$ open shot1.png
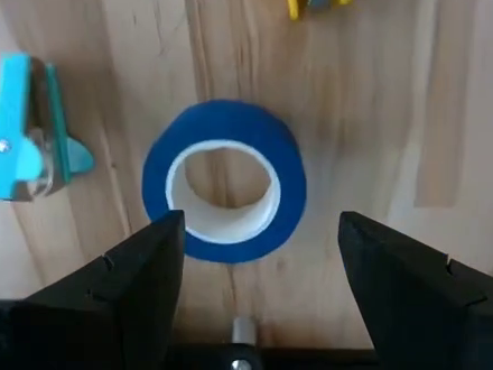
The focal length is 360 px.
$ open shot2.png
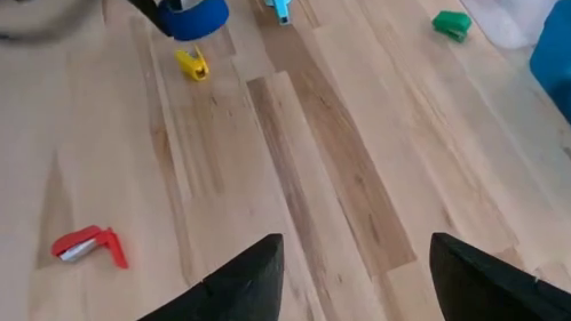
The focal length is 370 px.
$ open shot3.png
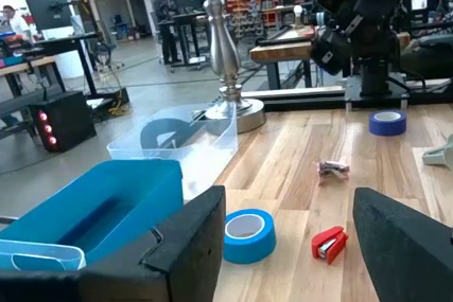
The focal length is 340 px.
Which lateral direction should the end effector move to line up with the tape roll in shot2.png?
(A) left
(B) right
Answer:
(A)
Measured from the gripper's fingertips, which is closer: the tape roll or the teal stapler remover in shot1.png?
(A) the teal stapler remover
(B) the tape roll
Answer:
(B)
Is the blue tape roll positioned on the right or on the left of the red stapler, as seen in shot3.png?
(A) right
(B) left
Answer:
(B)
